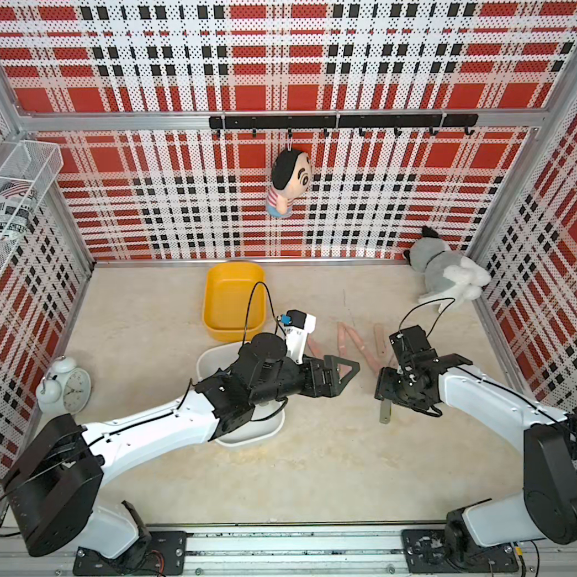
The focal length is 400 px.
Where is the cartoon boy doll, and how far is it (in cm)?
(291, 170), 92.0 cm
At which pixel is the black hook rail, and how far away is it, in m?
(359, 121), 0.908 m
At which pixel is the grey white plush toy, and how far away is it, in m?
(452, 279), 1.044 m
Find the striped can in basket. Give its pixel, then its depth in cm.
(15, 204), 76.2 cm
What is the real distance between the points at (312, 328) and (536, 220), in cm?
68.4
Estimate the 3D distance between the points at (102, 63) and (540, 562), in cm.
123.8
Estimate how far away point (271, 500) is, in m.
0.815
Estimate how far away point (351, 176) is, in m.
1.067
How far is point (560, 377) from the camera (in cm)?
92.0
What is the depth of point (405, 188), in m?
1.095
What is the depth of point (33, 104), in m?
0.901
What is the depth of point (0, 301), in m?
0.871
